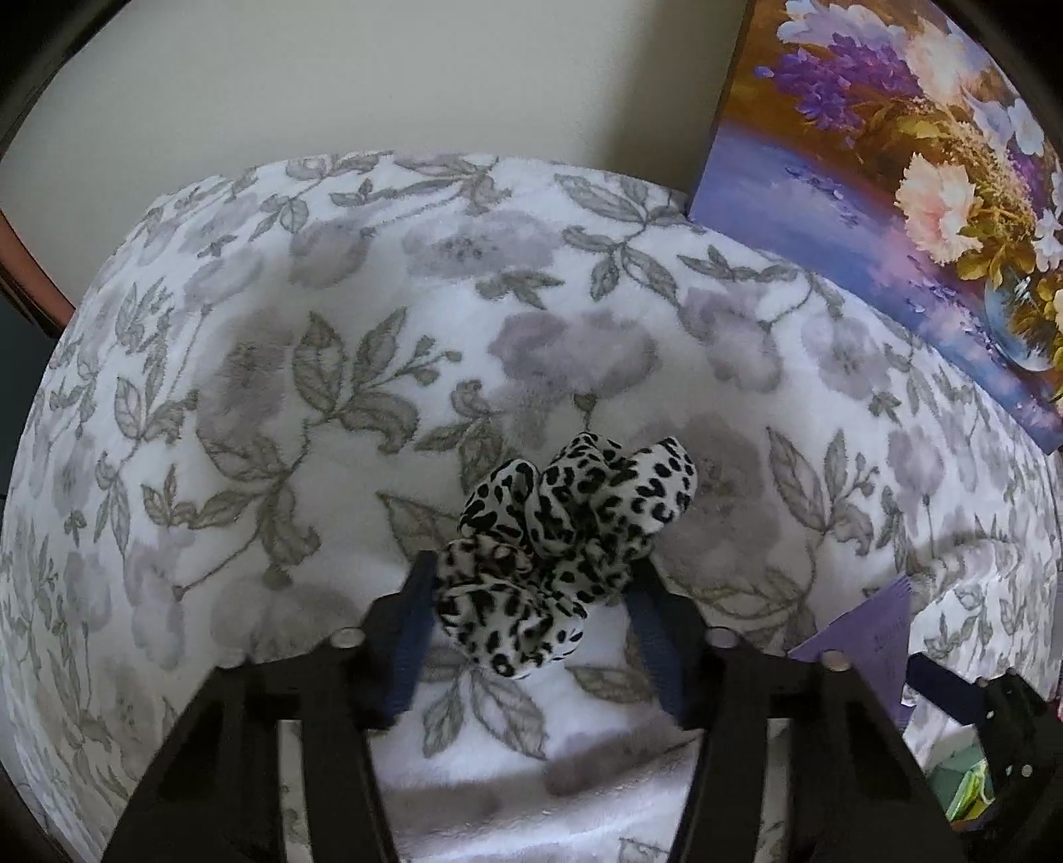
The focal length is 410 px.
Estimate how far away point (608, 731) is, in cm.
11.9
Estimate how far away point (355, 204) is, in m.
0.193
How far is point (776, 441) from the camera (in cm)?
15.7
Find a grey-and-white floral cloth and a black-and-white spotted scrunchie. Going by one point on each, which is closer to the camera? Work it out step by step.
Grey-and-white floral cloth: at (278, 397), depth ≈ 15.3 cm
Black-and-white spotted scrunchie: at (548, 544), depth ≈ 11.6 cm
Compare the depths: 11.6 < 15.3
Closer: black-and-white spotted scrunchie
